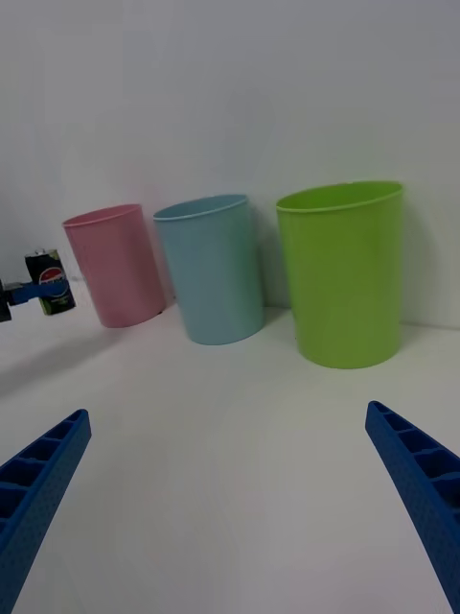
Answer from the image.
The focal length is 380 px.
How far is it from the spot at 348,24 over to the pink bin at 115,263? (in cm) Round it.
about 52 centimetres
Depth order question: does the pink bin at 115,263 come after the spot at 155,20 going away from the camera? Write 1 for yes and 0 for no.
1
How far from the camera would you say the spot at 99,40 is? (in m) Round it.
about 0.64 metres
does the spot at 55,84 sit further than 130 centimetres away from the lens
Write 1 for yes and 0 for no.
0
